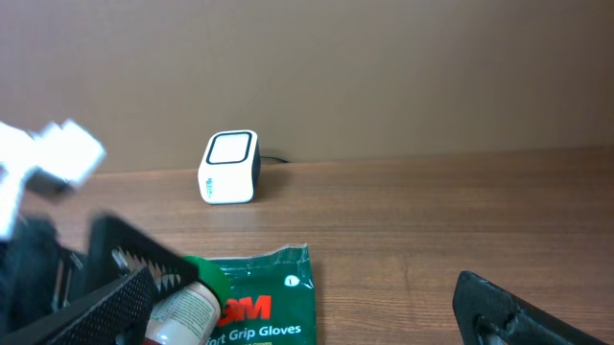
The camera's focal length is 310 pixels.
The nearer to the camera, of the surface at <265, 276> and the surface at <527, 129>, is the surface at <265, 276>.
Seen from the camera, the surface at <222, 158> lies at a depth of 52 centimetres.
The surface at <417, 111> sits 58 centimetres from the camera.
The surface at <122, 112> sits 63 centimetres from the camera.
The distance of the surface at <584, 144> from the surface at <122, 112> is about 91 centimetres.
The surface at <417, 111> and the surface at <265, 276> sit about 42 centimetres from each other.
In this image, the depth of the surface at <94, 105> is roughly 63 centimetres.
